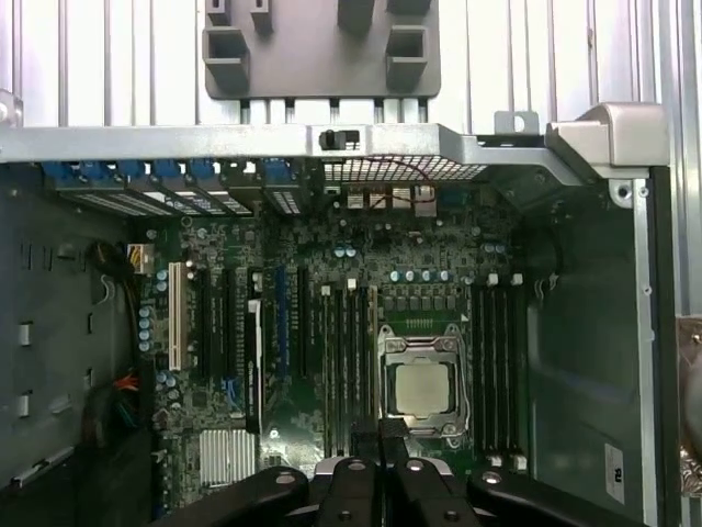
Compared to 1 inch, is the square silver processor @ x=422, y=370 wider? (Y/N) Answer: Y
